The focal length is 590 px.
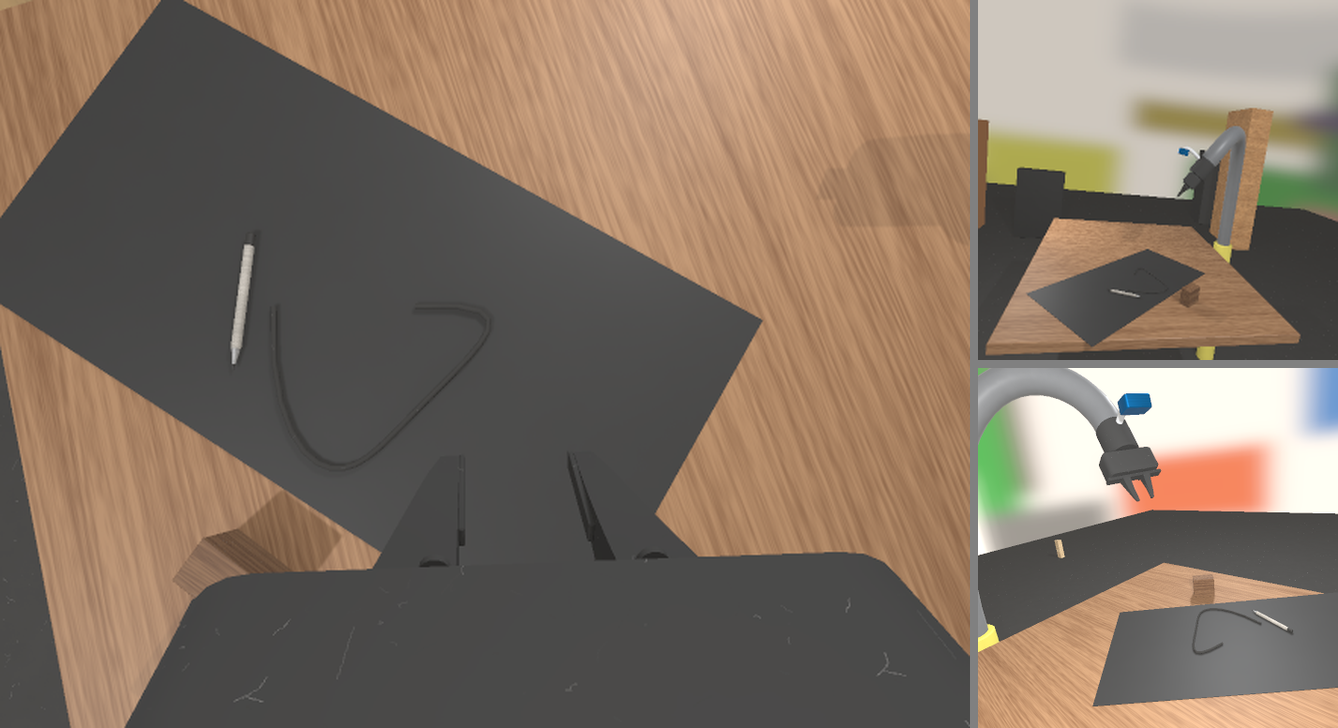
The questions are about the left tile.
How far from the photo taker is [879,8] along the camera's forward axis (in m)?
0.48

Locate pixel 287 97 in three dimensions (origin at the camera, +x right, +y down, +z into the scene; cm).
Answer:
(-16.4, -22.0, 49.2)

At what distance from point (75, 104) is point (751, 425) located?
0.60 metres

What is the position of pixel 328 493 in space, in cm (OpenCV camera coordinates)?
(-11.7, 9.6, 44.1)

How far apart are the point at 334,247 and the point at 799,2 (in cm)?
42.9

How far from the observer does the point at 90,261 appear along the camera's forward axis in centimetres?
47.7

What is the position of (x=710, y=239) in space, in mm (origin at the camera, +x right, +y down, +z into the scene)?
(174, -96, 460)

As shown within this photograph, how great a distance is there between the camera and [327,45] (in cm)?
49.9

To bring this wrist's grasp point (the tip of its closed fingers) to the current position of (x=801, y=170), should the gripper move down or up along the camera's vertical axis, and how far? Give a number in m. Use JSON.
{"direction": "up", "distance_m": 0.176}

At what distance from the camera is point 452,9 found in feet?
1.64

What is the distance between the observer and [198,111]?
493 millimetres

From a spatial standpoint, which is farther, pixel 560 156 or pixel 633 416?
pixel 560 156

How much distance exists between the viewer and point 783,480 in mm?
430

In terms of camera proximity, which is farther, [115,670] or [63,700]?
[63,700]

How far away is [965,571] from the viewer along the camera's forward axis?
0.42 meters

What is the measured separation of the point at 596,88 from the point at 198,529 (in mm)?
462

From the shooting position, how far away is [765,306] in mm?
450

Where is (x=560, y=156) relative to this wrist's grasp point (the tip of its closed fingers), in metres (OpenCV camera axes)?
(0.053, -0.190, 0.326)

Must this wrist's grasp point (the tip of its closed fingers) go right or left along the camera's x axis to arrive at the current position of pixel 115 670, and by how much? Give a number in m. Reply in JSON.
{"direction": "left", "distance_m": 0.276}

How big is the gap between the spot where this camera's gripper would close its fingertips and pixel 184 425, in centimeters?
38.8

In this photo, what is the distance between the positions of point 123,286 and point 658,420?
431 mm

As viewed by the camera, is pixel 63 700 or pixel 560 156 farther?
pixel 63 700

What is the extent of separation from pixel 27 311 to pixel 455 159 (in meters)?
0.36

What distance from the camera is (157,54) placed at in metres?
0.50

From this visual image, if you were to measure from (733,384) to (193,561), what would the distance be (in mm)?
397
